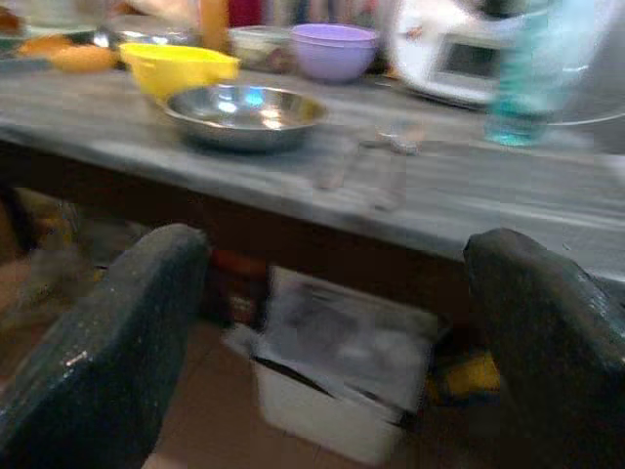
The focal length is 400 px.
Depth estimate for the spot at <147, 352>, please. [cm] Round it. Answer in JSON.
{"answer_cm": 7}

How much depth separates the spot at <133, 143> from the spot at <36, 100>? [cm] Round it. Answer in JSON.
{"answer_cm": 9}

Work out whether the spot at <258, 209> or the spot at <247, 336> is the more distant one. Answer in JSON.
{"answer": "spot at <247, 336>"}

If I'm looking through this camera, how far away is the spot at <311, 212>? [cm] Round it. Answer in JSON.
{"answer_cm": 29}

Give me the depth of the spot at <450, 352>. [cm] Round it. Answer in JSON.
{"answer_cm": 91}

